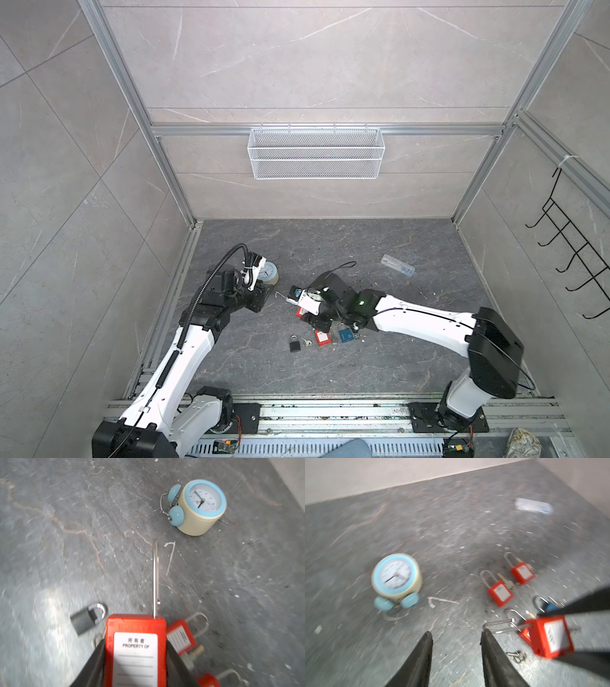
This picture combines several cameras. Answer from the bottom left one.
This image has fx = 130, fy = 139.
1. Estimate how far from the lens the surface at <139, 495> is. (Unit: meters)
Maybe 0.275 meters.
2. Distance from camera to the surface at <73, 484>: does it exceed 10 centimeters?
Yep
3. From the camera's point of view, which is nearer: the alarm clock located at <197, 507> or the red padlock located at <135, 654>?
The red padlock, I think.
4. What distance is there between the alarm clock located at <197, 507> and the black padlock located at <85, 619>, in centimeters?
I'd say 25.8 centimeters.
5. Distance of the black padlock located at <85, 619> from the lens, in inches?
I'd estimate 7.2 inches.
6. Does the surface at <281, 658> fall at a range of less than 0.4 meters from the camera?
Yep
